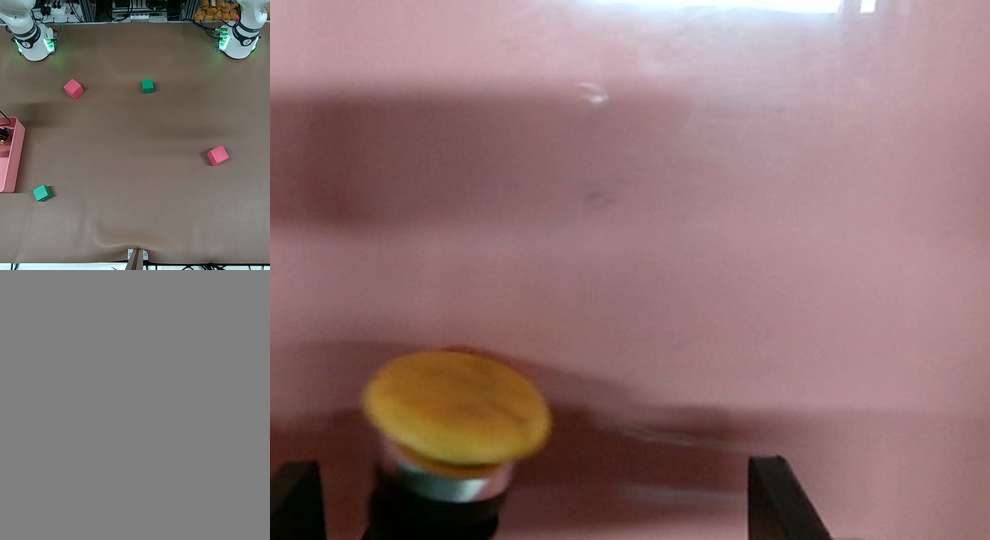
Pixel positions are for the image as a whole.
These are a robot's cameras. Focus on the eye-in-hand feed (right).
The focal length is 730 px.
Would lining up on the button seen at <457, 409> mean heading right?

no

